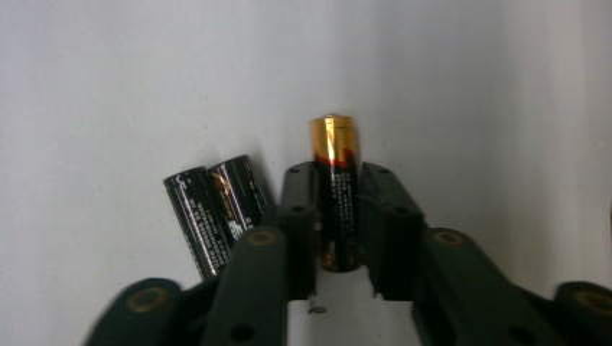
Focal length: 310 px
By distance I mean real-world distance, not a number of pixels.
How far are the point at (260, 71) and the point at (198, 280) from each other?

3.0 inches

How far are the point at (194, 189) and the point at (550, 49) from each other?

5.2 inches

How far are the point at (436, 82) and the point at (261, 35) from each other?

2.5 inches

distance from camera to the point at (436, 82)?

4.3 inches

depth check: the point at (550, 49) vs the point at (453, 242), which is farther

The point at (550, 49)

Is the point at (194, 189) less than 9 inches from the camera?

Yes

Is the separation between the point at (261, 35) and the camera under 6 inches?

Yes

